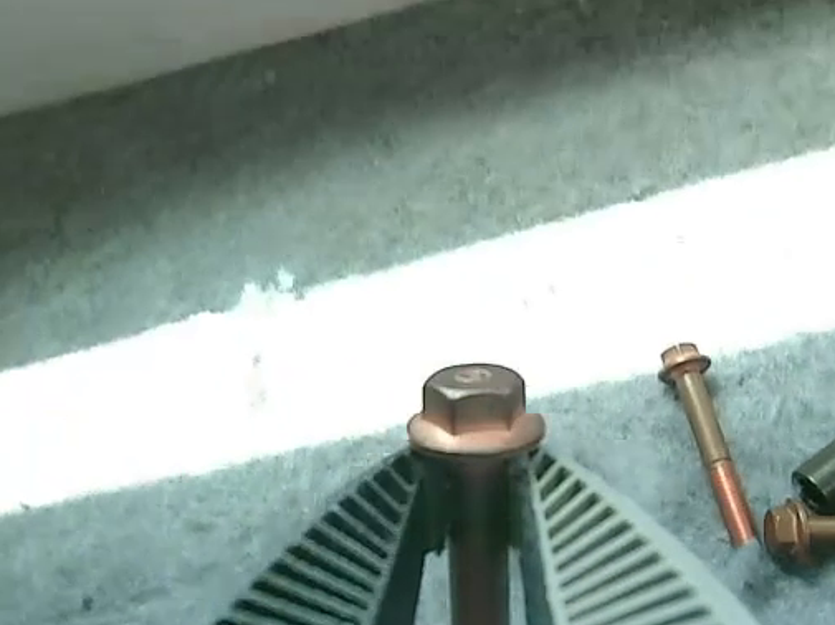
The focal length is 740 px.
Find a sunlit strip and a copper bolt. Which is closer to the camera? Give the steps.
Sunlit strip: at (832, 238), depth ~ 31.0 cm
Copper bolt: at (685, 367), depth ~ 27.6 cm
Comparison: 27.6 < 31.0
Closer to the camera: copper bolt
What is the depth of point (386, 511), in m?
0.111
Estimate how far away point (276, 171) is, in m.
0.378
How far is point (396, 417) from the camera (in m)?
0.297
